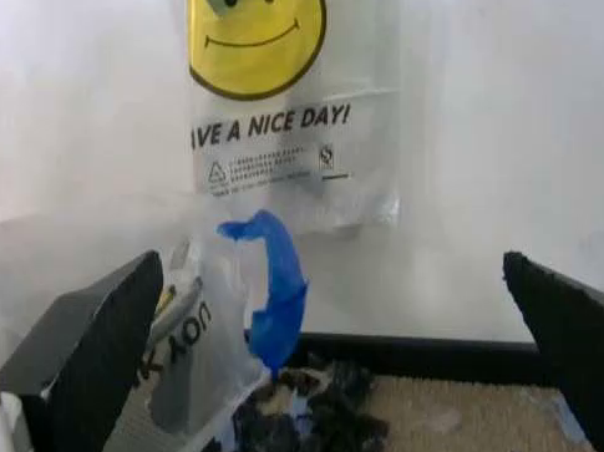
Does the garbage bag at (282, 80) appear deeper in the image than the point at (424, 245)? True or false? False.
From the camera's viewpoint, is the point at (381, 219) closer in than the point at (178, 182)? True or false? True.
What depth would a depth sensor at the camera report for the point at (397, 235) in cm? Leave out the unit. 51.8
Depth to the point at (483, 316), please. Report lengths in cm. Leave out the unit. 52.3
distance camera the point at (249, 36)
Report lengths in cm. Leave out the unit. 42.2
